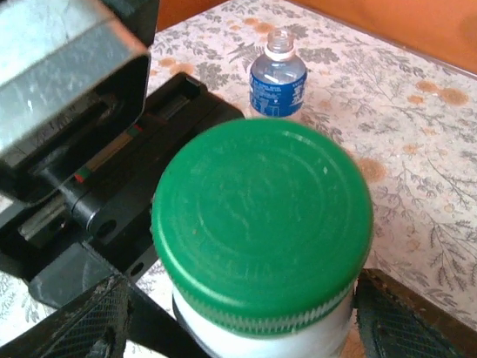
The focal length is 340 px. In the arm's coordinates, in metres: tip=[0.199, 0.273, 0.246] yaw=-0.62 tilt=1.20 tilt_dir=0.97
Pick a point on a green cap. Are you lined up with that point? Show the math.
Green cap: pixel (261, 225)
Going straight down, the gripper lands at: (243, 288)
Gap right in the image: about 0.006 m
Gap up in the image: about -0.010 m (measured parallel to the ground, though from here the point appears above the landing spot)
Image right, in the arm's axes = (cos(yaw), sin(yaw)) = (cos(-0.62), sin(-0.62)) = (0.814, -0.581)
Image up, in the arm's axes = (-sin(yaw), cos(yaw)) = (0.581, 0.814)
Move = gap right * image right + gap up * image up = 0.006 * (0.814, -0.581) + (-0.010) * (0.581, 0.814) = (-0.001, -0.012) m
Target = tip + move = (0.199, 0.273) + (-0.001, -0.012) = (0.198, 0.261) m
Length of the move = sqrt((-0.001)^2 + (-0.012)^2) = 0.012 m
Lined up (within 0.02 m)? 0.012 < 0.02, so yes
